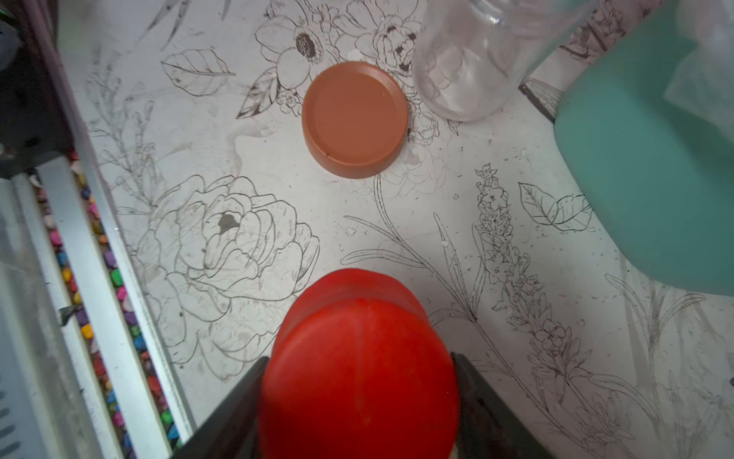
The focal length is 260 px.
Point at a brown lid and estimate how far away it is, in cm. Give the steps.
Pixel: (355, 106)
Opposite edges: (302, 120), (407, 120)
Apparent size = 407 - 302 = 105 px
True size: about 7.9 cm
Distance from the camera = focal length * true size / apparent size = 260 * 7.9 / 105 = 19.6 cm
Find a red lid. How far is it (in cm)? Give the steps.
Pixel: (360, 396)
Opposite edges: (268, 364), (452, 364)
Apparent size = 452 - 268 = 184 px
True size: about 5.9 cm
Distance from the camera = focal length * true size / apparent size = 260 * 5.9 / 184 = 8.3 cm
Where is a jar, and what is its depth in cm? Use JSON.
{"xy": [485, 42], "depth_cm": 13.9}
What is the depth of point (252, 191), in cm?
20.4
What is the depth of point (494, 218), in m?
0.210
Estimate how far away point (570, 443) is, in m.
0.192
